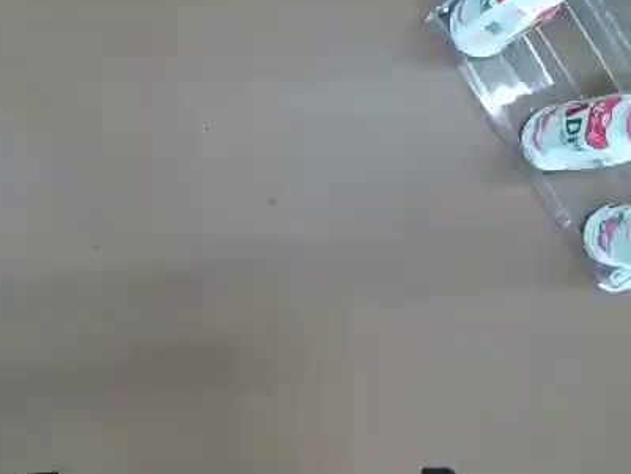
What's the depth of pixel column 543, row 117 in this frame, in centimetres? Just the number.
60
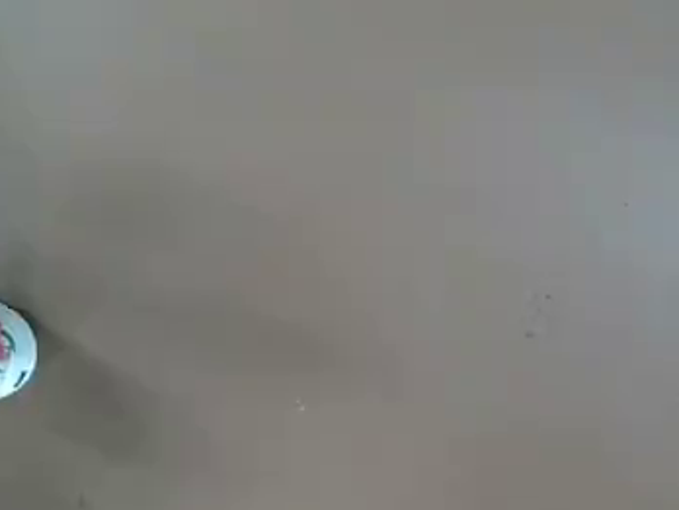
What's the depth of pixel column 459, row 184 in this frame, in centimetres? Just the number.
49
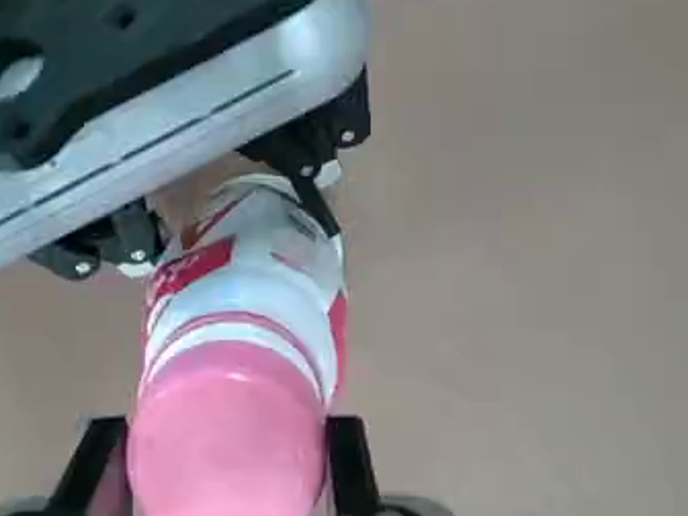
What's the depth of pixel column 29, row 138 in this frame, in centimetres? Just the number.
12
